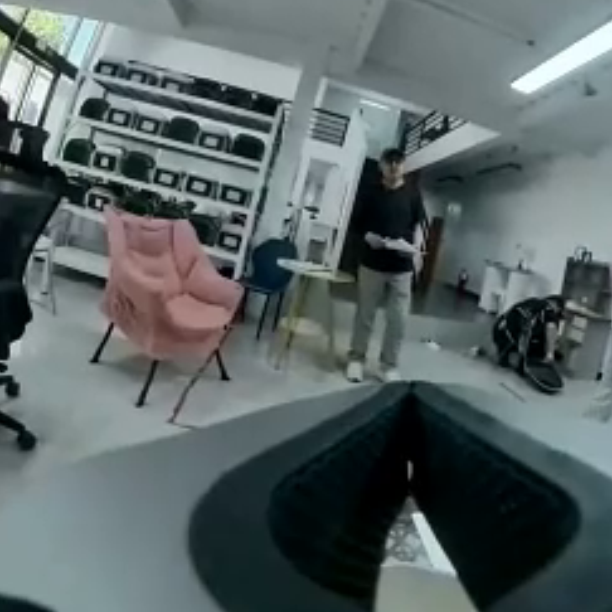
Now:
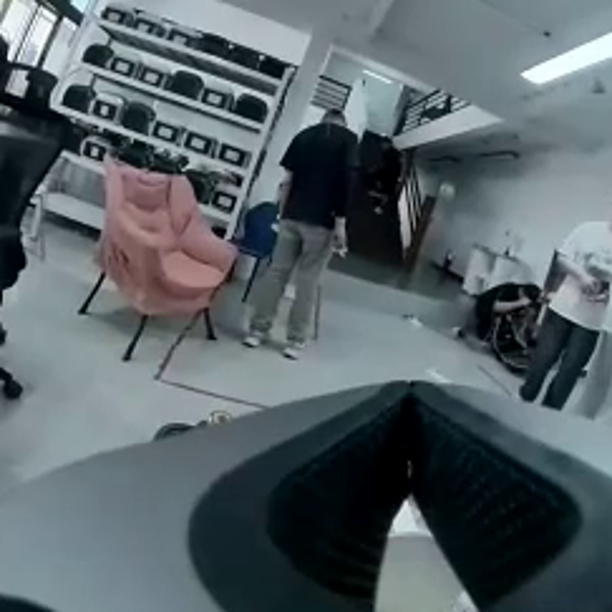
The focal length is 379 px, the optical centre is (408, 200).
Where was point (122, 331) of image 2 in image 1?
[134, 377]
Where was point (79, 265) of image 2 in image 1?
[89, 315]
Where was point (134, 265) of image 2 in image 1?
[141, 311]
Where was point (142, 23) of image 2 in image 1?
[134, 74]
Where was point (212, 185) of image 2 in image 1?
[217, 226]
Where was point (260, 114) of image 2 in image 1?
[258, 152]
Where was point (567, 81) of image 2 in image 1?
[558, 87]
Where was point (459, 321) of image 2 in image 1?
[478, 339]
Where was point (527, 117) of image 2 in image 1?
[523, 127]
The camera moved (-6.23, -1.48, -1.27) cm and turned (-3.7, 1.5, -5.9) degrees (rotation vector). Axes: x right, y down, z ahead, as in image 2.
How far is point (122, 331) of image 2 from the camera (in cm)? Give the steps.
Same point in image 1: (134, 377)
Lens distortion: too large to triangulate
Depth by eye ≈ 172.1 cm
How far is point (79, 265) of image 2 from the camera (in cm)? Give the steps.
Same point in image 1: (89, 315)
Lens distortion: too large to triangulate
Depth by eye ≈ 220.9 cm
